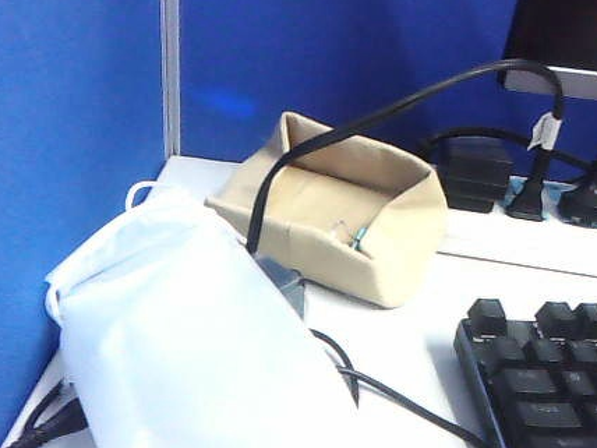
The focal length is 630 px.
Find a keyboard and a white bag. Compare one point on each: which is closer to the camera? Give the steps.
Keyboard: at (569, 385), depth ≈ 29.6 cm
White bag: at (218, 408), depth ≈ 24.0 cm
Comparison: 24.0 < 29.6
Answer: white bag
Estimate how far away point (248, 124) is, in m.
0.554
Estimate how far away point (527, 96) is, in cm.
52.9
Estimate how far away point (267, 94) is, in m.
0.538
